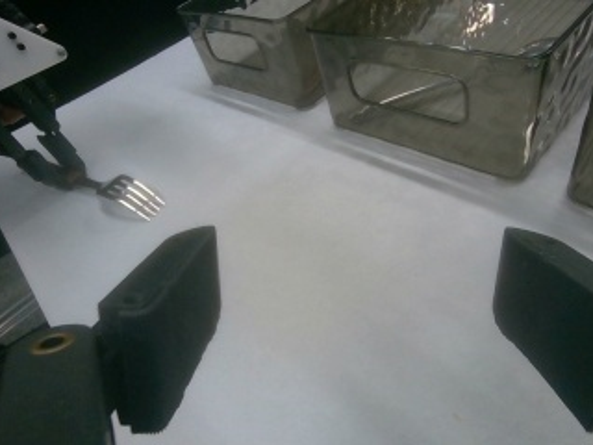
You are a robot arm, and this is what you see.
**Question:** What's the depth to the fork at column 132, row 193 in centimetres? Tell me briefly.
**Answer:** It's roughly 32.6 cm from the lens.

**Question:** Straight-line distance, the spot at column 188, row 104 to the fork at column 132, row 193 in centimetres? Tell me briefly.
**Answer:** Around 12.8 cm.

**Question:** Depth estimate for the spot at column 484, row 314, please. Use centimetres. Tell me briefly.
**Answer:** Roughly 18.0 cm from the viewpoint.

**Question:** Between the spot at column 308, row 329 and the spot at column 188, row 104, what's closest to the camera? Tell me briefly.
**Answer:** It's the spot at column 308, row 329.

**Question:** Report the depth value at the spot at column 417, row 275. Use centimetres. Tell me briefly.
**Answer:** Close to 20.4 cm.

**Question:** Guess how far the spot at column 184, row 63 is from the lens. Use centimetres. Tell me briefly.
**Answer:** Approximately 48.5 cm.

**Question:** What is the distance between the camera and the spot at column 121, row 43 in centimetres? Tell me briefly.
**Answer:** 74.1 cm or so.

